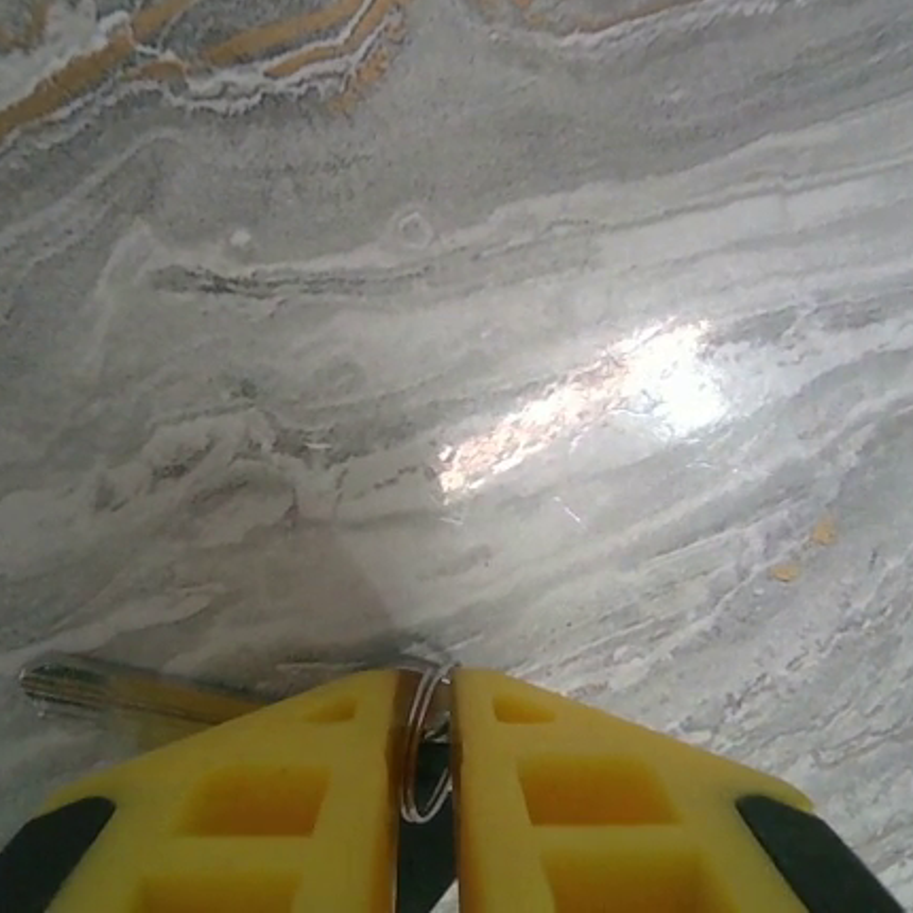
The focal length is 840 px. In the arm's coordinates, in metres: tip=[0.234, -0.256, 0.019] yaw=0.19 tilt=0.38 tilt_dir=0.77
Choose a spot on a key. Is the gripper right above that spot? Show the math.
Key: pixel (136, 693)
Where the gripper would land: (407, 689)
Gap right in the picture: about -0.030 m
Gap up in the picture: about 0.006 m
Picture right, in the arm's axes = (cos(yaw), sin(yaw)) = (cos(0.19), sin(0.19)) = (0.982, 0.189)
Picture up, in the arm's axes = (-sin(yaw), cos(yaw)) = (-0.189, 0.982)
Move = gap right * picture right + gap up * picture up = -0.030 * (0.982, 0.189) + 0.006 * (-0.189, 0.982) = (-0.031, 0.000) m
New position = tip + move = (0.234, -0.256) + (-0.031, 0.000) = (0.203, -0.256) m
Length of the move = sqrt((-0.031)^2 + 0.000^2) = 0.031 m
Lined up (within 0.02 m)? 0.031 >= 0.02, so no
